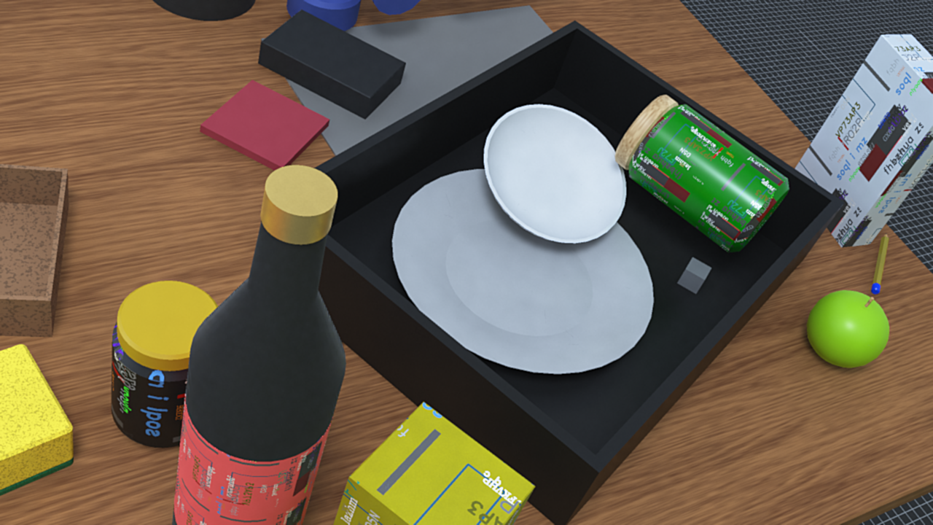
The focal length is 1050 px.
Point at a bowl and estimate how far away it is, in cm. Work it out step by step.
Pixel: (554, 173)
Opposite edges: (499, 119), (608, 228)
Apparent span = √((608 − 499)² + (228 − 119)²) = 154 px
True span ≈ 13.0 cm
Depth = focal length × true span ÷ apparent span = 1050 × 13.0 ÷ 154 = 88.6 cm
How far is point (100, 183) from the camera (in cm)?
81.6
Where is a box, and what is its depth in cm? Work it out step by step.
Pixel: (875, 139)
Opposite edges: (831, 112), (924, 172)
Apparent span = √((924 − 831)² + (172 − 112)²) = 111 px
True span ≈ 10.1 cm
Depth = focal length × true span ÷ apparent span = 1050 × 10.1 ÷ 111 = 95.5 cm
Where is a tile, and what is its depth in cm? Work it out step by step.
Pixel: (264, 125)
Opposite edges: (223, 104), (307, 147)
Apparent span = √((307 − 223)² + (147 − 104)²) = 94 px
True span ≈ 8.2 cm
Depth = focal length × true span ÷ apparent span = 1050 × 8.2 ÷ 94 = 91.6 cm
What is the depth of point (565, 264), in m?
0.87
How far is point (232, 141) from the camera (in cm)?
87.0
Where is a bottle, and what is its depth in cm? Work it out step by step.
Pixel: (264, 372)
Opposite edges: (192, 340), (344, 356)
Apparent span = √((344 − 192)² + (356 − 340)²) = 153 px
True span ≈ 7.3 cm
Depth = focal length × true span ÷ apparent span = 1050 × 7.3 ÷ 153 = 50.1 cm
